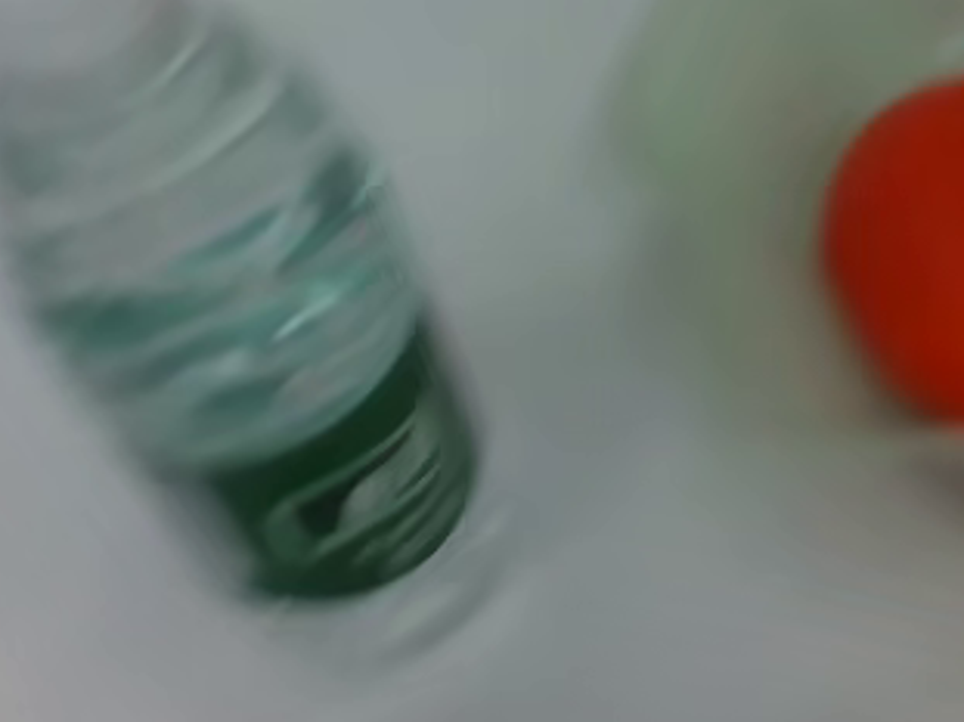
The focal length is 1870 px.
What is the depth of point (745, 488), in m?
0.371
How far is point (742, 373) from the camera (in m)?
0.388
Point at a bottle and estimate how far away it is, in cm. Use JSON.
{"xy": [209, 289], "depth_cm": 27.6}
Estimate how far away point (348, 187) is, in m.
0.287
